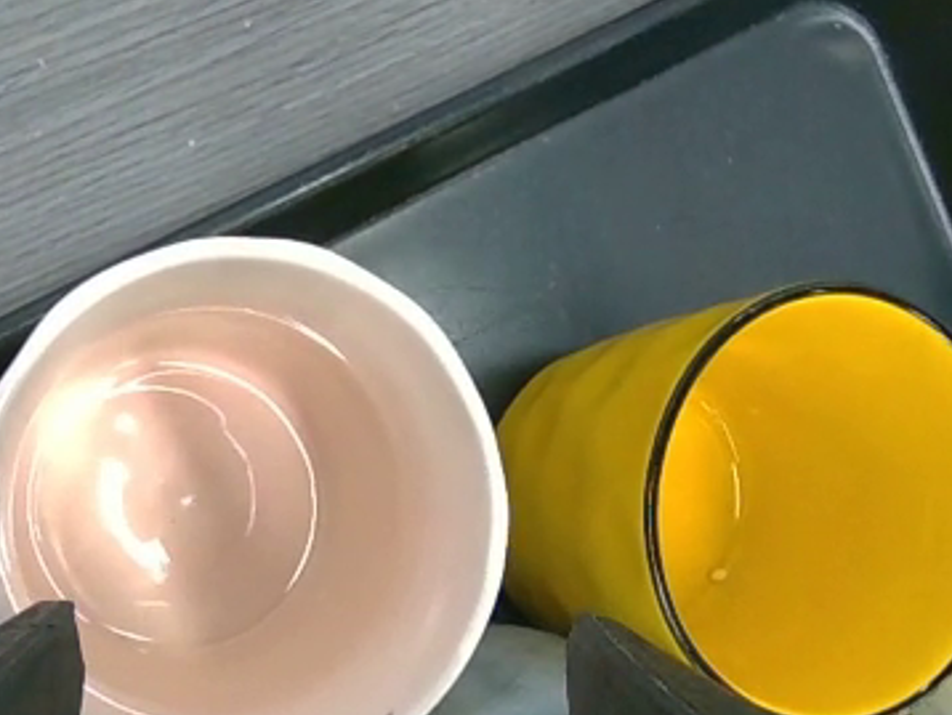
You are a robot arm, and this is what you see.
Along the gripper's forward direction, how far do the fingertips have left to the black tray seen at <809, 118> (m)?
0.194 m.

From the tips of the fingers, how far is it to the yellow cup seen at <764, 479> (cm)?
16.7 cm.

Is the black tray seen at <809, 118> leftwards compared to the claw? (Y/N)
N.

